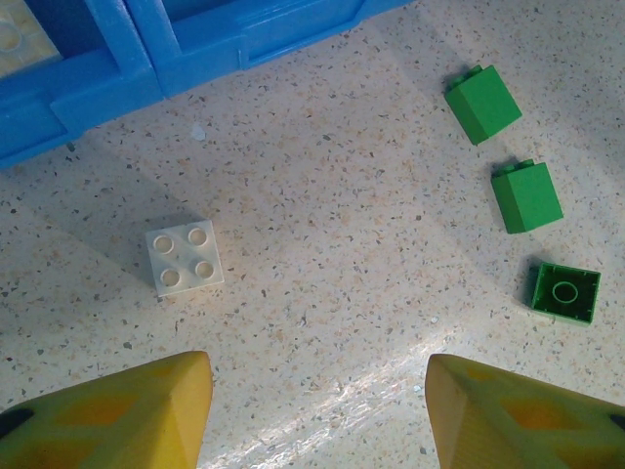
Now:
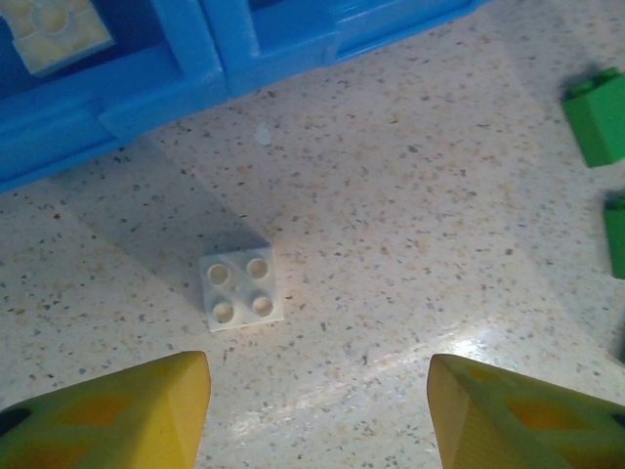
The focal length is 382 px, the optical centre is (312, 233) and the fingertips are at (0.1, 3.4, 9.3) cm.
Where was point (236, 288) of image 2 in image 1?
[180, 256]
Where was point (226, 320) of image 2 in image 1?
[172, 284]
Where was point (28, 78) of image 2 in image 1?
out of view
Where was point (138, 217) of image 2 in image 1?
[89, 207]
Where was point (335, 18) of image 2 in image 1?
[241, 25]
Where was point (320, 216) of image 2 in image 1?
[253, 197]
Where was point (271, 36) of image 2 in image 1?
[191, 40]
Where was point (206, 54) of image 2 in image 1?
[137, 51]
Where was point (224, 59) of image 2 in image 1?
[152, 57]
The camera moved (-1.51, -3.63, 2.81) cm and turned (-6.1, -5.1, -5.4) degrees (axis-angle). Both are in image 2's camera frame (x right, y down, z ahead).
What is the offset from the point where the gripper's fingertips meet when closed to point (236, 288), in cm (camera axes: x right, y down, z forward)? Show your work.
Match in image 1: (180, 256)
Lens distortion: small
Corrected for the turn = (180, 256) rotated by (6.1, 5.1, 5.4) degrees = (217, 205)
Disparity in y = 205 − 288 = -83 px
Pixels from centre = 205 − 233 = -28 px
Depth = (focal length × move down − pixels from centre × move ahead) / disparity = (382 × (-3.63) − (-28) × 2.81) / (-83) = (-1386.66 − (-78.68)) / (-83) = -1307.98 / (-83) = 15.8 cm
Right of the camera = (x − centre x) × depth / focal length = (236 − 312) × 15.8 / 382 = -3.1 cm
Down from the camera = (y − centre y) × depth / focal length = (288 − 233) × 15.8 / 382 = 2.3 cm
From the fingertips = (right, down, depth) − fingertips = (-3.1, 2.3, 15.8) − (0.1, 3.4, 9.3) = (-3.2, -1.1, 6.5) cm
Between the fingers? no
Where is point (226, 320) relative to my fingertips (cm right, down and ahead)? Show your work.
Match in image 1: (172, 284)
Lens distortion: small
Corrected for the turn = (172, 284) rotated by (6.1, 5.1, 5.4) degrees = (208, 231)
Disparity in y = 231 − 320 = -89 px
Pixels from centre = 231 − 233 = -2 px
Depth = (focal length × move down − pixels from centre × move ahead) / disparity = (382 × (-3.63) − (-2) × 2.81) / (-89) = (-1386.66 − (-5.62)) / (-89) = -1381.04 / (-89) = 15.5 cm
Right of the camera = (x − centre x) × depth / focal length = (226 − 312) × 15.5 / 382 = -3.5 cm
Down from the camera = (y − centre y) × depth / focal length = (320 − 233) × 15.5 / 382 = 3.5 cm
From the fingertips = (right, down, depth) − fingertips = (-3.5, 3.5, 15.5) − (0.1, 3.4, 9.3) = (-3.6, 0.1, 6.2) cm
Between the fingers? no
